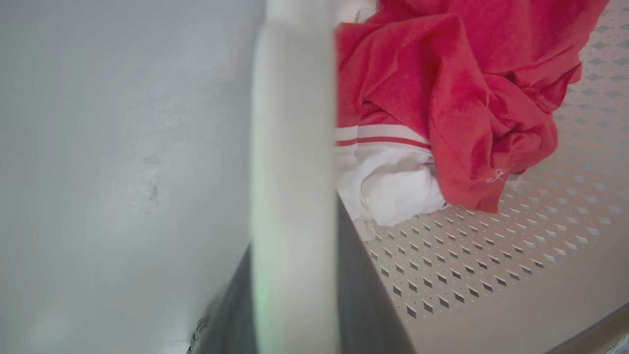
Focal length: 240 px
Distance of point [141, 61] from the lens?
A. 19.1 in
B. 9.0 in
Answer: B
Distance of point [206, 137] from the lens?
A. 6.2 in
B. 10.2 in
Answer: B
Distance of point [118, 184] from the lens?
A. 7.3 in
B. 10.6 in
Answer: B
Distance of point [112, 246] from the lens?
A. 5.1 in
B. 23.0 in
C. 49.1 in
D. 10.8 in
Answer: D
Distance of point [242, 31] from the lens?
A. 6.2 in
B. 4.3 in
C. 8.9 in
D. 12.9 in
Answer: C
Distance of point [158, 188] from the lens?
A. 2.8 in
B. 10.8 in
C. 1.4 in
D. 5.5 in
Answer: B
